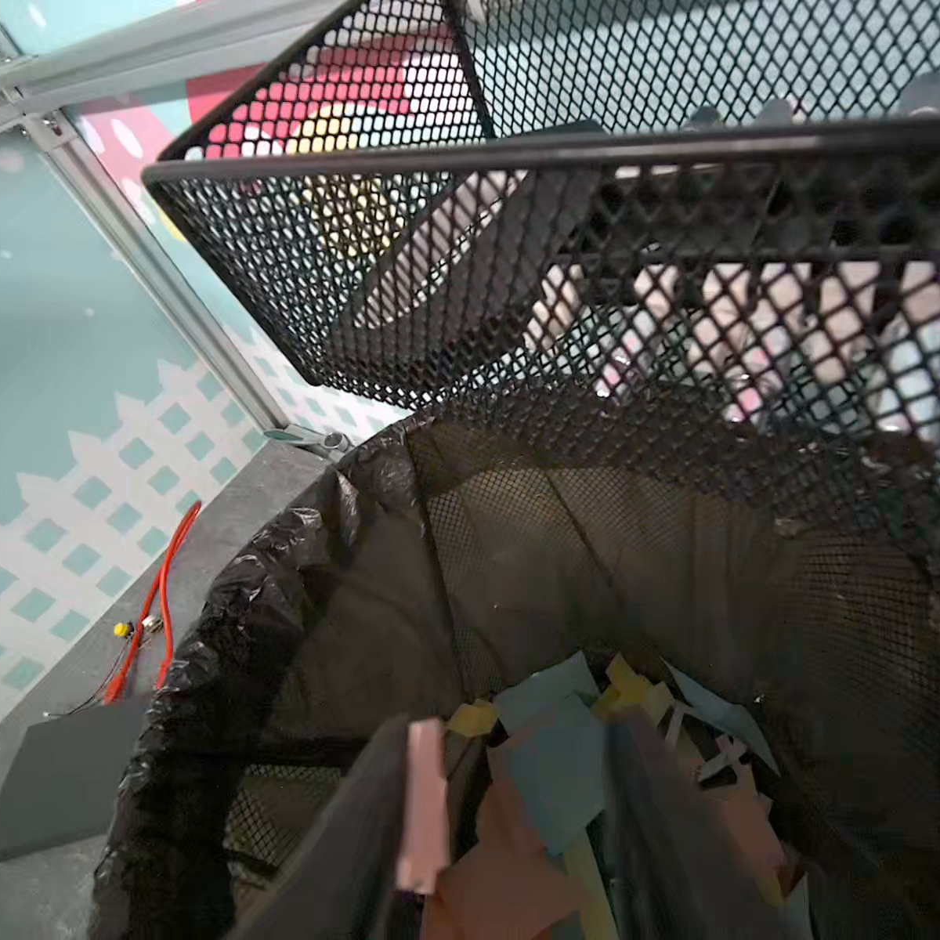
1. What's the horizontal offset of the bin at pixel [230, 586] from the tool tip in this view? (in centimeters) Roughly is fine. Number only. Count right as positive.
-12
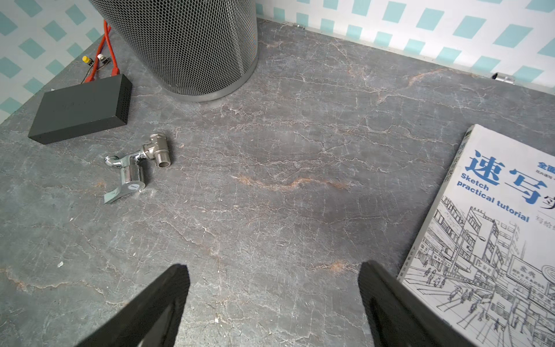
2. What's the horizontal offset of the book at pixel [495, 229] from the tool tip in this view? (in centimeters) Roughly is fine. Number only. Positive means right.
28
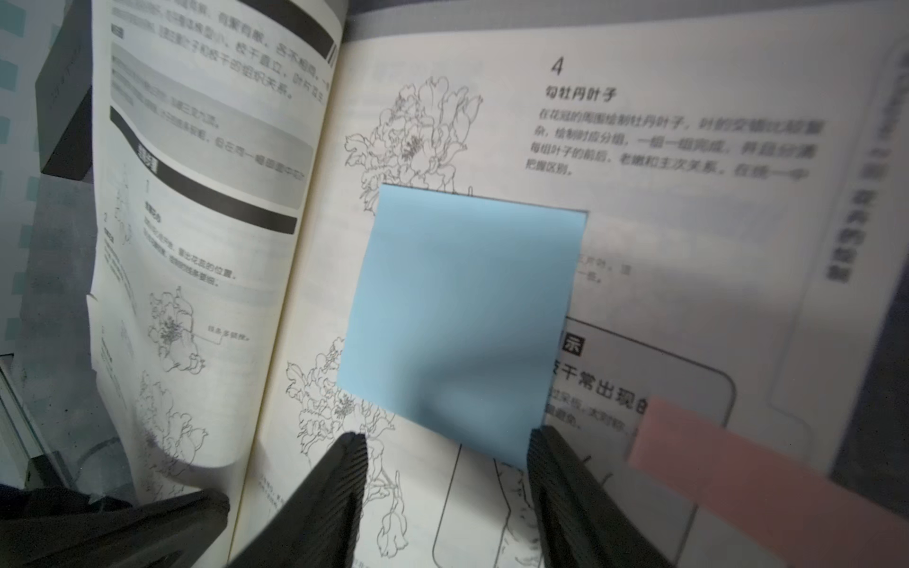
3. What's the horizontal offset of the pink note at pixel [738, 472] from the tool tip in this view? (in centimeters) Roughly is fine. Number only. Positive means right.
7
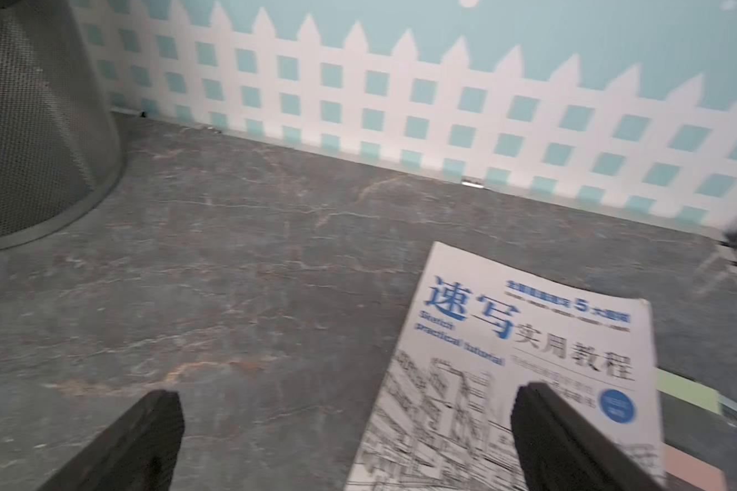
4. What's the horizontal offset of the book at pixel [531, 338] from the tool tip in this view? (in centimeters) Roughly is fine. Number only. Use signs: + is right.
17
